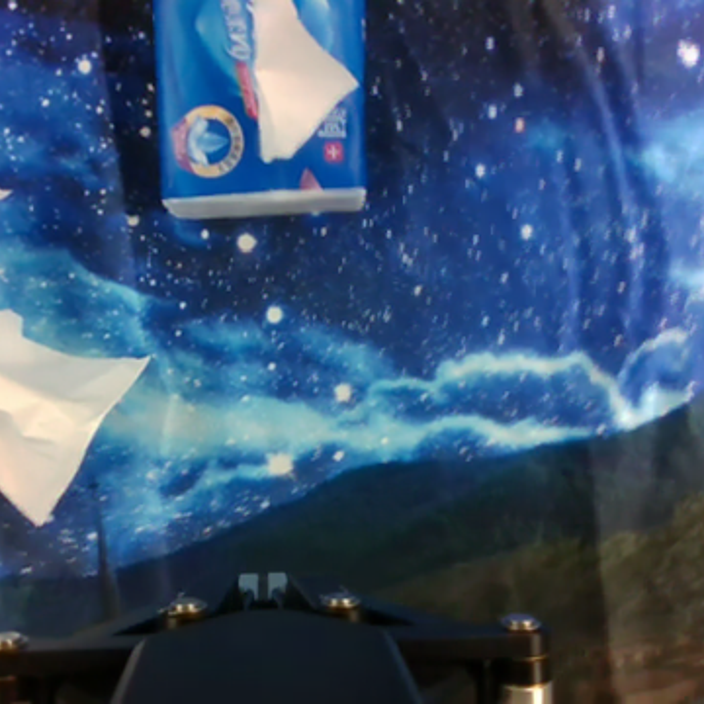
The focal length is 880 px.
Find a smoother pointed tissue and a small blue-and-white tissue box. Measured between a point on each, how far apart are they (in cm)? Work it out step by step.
Smoother pointed tissue: pixel (294, 73), depth ≈ 37.1 cm
Small blue-and-white tissue box: pixel (263, 108), depth ≈ 37.8 cm
Gap across the image ≈ 1.8 cm
Depth gap = 37.8 − 37.1 = 0.7 cm
Distance = √(gap across the image² + depth gap²) = √(1.8² + 0.7²) = 1.9 cm
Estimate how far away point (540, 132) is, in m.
0.434
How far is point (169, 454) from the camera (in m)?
0.445
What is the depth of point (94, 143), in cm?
44.0
